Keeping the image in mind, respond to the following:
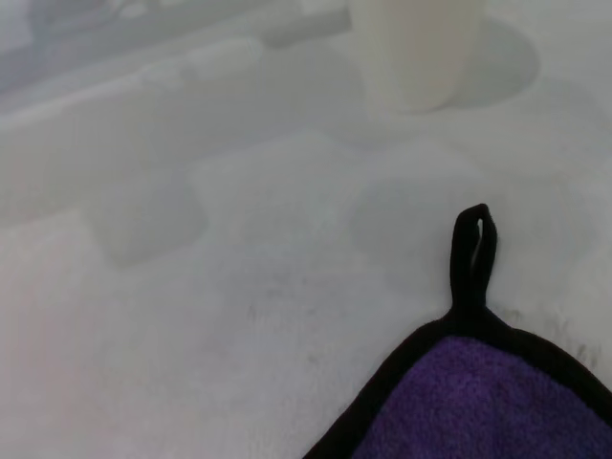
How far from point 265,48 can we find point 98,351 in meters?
0.196

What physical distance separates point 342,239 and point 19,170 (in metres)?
0.175

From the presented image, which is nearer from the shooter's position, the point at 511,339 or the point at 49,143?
the point at 511,339

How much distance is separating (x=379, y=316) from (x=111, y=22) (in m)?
0.264

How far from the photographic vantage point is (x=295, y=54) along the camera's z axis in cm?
33.5

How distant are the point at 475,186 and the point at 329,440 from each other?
5.30 inches

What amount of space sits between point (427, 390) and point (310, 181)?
119 mm

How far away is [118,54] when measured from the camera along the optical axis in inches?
13.84

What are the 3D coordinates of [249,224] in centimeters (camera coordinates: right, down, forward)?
(-3.0, -0.3, 27.0)

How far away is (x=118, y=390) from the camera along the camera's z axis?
0.752ft

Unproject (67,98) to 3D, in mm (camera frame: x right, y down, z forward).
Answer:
(-139, -75, 332)

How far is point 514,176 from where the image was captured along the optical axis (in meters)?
0.271

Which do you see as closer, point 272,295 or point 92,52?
point 272,295

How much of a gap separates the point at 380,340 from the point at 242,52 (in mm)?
198

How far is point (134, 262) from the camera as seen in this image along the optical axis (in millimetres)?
264

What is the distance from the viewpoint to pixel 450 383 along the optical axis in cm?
20.2

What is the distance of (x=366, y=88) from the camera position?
313 millimetres

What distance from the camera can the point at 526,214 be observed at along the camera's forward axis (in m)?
0.258

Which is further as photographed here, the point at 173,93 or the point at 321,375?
the point at 173,93

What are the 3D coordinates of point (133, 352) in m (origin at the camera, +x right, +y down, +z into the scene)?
(-0.073, 0.050, 0.238)

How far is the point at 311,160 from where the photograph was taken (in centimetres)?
28.9
